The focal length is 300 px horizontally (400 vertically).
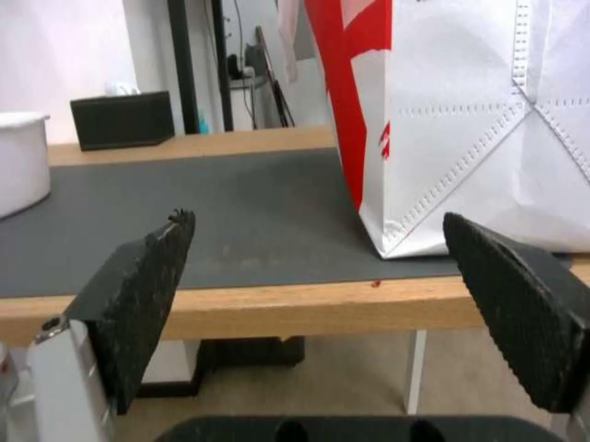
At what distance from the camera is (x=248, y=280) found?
0.273 m

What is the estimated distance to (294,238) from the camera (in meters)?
0.326

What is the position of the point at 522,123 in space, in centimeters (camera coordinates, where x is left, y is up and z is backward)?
(-17.5, 5.6, -23.2)

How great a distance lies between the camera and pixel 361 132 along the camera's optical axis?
26.5cm

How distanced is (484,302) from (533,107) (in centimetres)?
19.3

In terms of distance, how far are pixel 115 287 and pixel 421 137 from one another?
0.233 m

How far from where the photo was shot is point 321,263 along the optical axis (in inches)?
11.21

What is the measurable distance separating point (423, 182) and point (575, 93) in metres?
0.115

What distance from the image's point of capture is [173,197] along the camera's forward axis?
1.454 feet

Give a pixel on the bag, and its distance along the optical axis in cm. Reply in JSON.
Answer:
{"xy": [479, 123], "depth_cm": 23.7}

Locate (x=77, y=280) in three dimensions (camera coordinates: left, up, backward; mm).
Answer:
(214, -44, -287)

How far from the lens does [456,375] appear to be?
113.5 centimetres

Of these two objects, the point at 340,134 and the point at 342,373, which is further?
the point at 342,373

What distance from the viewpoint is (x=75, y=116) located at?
741mm

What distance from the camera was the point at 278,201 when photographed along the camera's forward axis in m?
0.408

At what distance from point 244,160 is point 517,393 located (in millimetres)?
1156

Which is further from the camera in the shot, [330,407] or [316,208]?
[330,407]

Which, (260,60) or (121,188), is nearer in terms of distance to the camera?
(121,188)
